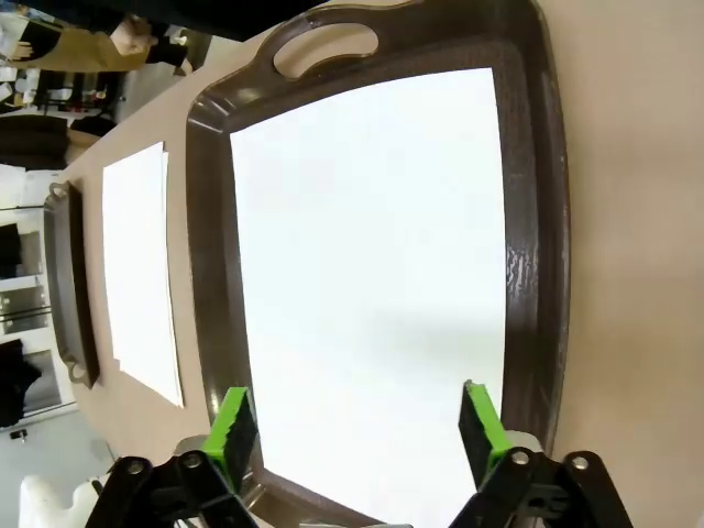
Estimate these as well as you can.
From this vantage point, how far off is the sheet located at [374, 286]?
around 9.6 inches
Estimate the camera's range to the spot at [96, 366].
around 24.5 inches
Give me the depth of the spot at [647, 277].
around 6.1 inches
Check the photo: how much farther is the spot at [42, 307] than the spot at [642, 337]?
around 125.6 inches
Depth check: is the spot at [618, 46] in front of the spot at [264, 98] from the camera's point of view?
yep
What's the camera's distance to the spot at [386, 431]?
around 9.9 inches
